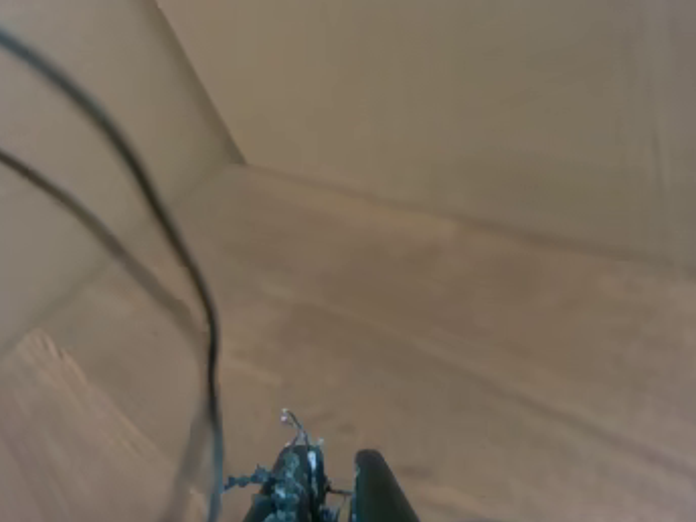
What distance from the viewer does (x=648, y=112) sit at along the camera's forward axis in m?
0.461

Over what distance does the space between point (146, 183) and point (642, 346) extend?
762mm

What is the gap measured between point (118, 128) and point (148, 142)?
51 millimetres

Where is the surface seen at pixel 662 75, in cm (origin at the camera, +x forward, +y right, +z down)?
(43.3, 21.0, -12.4)

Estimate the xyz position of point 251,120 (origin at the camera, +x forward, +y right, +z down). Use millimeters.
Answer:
(921, -136, -199)

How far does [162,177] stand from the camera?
1033 mm

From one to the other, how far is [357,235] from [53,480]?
0.409 metres

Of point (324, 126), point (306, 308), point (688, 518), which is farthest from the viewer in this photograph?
point (324, 126)

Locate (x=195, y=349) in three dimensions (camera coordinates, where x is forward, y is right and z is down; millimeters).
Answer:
(732, -170, 97)

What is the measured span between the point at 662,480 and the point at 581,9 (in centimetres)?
31.4

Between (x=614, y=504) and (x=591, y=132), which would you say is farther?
(x=591, y=132)

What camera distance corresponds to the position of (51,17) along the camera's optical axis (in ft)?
2.914

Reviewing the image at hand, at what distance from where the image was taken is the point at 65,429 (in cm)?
72.4

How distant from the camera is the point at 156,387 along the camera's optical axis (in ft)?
2.322

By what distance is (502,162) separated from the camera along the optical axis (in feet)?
1.987

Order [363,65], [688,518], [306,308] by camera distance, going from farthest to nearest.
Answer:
[306,308] > [363,65] > [688,518]

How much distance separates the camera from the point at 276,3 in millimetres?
691

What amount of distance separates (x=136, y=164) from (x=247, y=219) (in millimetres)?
231

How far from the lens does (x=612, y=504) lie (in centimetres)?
41.9

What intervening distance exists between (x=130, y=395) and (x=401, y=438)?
34.1cm

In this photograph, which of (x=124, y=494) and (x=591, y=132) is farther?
(x=124, y=494)

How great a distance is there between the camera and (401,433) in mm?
529

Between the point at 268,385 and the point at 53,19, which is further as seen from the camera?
the point at 53,19
